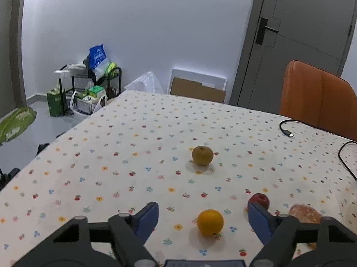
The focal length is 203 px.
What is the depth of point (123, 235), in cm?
7.7
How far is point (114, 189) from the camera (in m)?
0.21
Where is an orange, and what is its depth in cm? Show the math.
Position in the image: (210, 222)
Opposite edges: (197, 226), (224, 220)
Span in pixels = √((224 - 197)² + (226 - 220)²) = 28 px
Actual span ≈ 2.6 cm
Distance = focal length × actual span / span in pixels = 203 × 2.6 / 28 = 18.9 cm
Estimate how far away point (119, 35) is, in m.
1.42
